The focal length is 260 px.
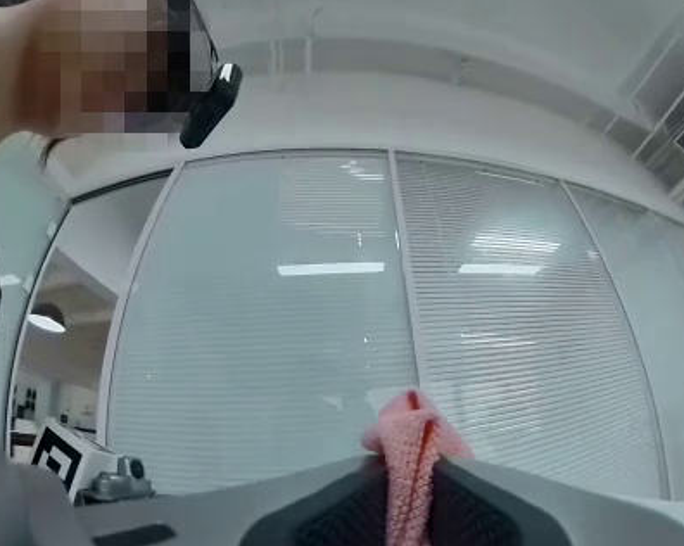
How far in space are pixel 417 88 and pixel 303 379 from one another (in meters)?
2.20

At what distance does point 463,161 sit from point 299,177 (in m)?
0.89

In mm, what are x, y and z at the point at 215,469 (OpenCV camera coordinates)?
(-404, 538, 622)

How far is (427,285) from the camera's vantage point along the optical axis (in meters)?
0.91

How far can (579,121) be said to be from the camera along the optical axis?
6.267ft

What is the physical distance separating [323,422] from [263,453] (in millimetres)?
200

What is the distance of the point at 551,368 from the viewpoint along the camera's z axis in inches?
27.79

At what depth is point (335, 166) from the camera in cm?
128.4

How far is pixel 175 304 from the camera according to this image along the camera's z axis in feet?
3.01

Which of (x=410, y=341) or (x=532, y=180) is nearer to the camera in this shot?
(x=410, y=341)

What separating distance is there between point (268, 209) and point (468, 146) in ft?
3.96

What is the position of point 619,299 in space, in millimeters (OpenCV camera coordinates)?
(1379, 68, 851)

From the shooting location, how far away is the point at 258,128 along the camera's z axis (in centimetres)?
149.6

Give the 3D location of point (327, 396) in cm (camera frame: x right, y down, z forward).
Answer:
(-5.5, 36.0, 72.3)

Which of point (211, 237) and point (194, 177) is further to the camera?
point (194, 177)

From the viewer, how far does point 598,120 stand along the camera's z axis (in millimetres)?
1797

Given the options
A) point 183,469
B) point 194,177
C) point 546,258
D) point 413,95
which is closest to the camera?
point 183,469

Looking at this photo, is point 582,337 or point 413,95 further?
point 413,95

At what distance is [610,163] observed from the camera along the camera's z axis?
62.50 inches

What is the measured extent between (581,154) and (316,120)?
2.09m

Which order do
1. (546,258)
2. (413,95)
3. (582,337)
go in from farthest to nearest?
(413,95) → (546,258) → (582,337)

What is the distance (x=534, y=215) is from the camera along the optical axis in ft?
3.75

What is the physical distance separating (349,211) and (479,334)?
28.14 inches
